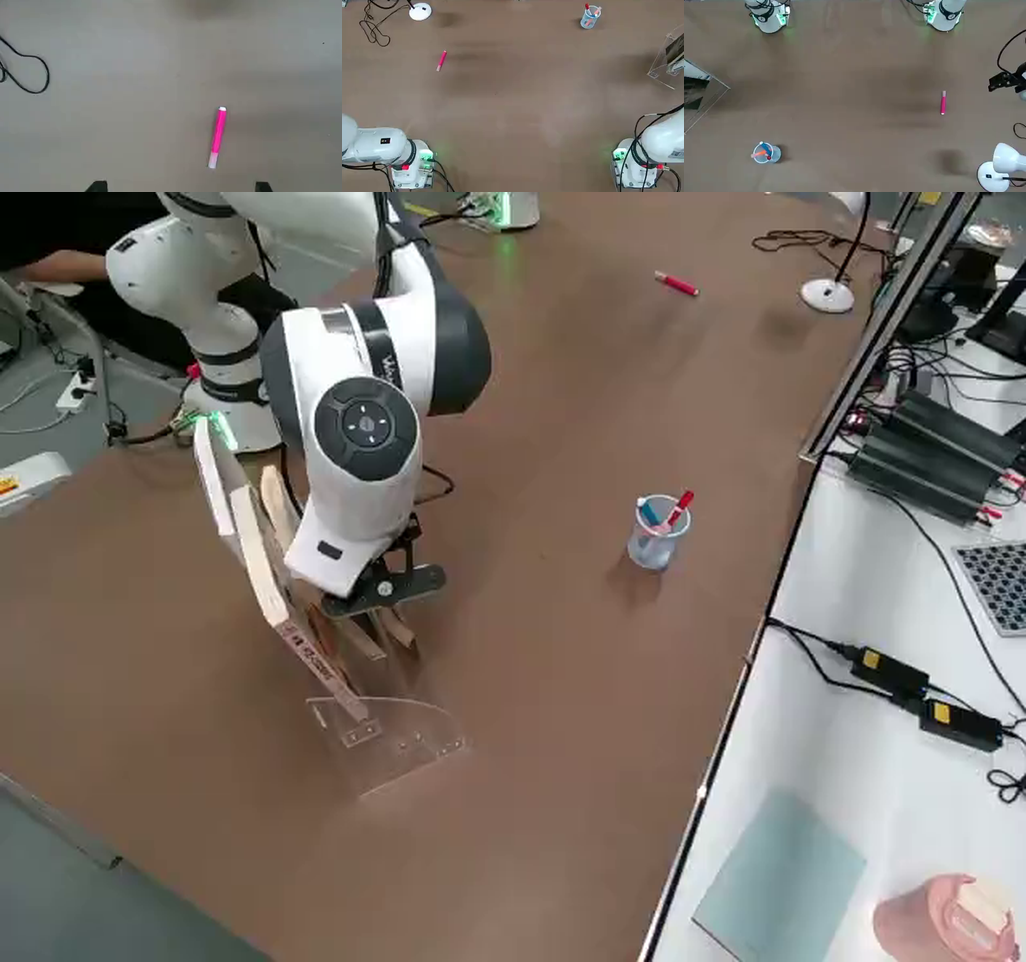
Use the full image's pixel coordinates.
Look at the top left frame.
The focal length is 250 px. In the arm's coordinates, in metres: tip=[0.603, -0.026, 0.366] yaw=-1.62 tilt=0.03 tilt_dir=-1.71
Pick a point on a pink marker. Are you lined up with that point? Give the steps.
Pink marker: pixel (218, 138)
Spot straight below the gripper: (190, 105)
Gap right in the picture ≈ 0.056 m
Gap up in the picture ≈ -0.066 m
Picture right, in the arm's axes = (cos(yaw), sin(yaw)) = (cos(-1.62), sin(-1.62)) = (-0.049, -0.999)
Picture up, in the arm's axes = (-sin(yaw), cos(yaw)) = (0.999, -0.049)
Move = gap right · picture right + gap up · picture up = 0.056 · (-0.049, -0.999) + (-0.066) · (0.999, -0.049) = (-0.069, -0.053) m
Target = tip + move = (0.603, -0.026) + (-0.069, -0.053) = (0.534, -0.079) m
Distance to move = √((-0.069)² + (-0.053)²) = 0.087 m
Lined up (within 0.02 m)? 0.087 ≥ 0.02, so no
